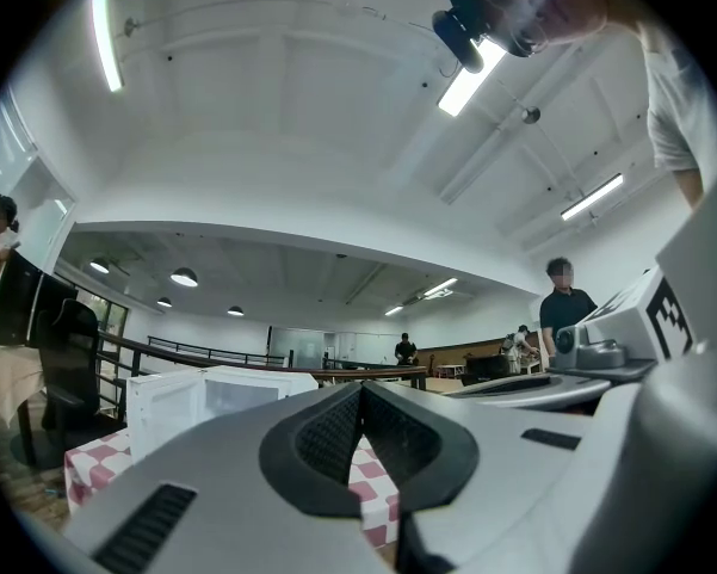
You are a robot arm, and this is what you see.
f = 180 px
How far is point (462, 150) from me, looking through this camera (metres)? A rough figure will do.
Maybe 1.97 metres.
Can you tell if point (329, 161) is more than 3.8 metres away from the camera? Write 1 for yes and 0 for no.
0
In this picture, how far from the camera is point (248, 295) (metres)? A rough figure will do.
It's 5.45 metres away.
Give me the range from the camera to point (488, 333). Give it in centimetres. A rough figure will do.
Its depth is about 402 centimetres.
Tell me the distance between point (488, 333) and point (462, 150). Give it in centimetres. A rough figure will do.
Approximately 420 centimetres.
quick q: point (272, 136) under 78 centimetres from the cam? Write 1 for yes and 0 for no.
0
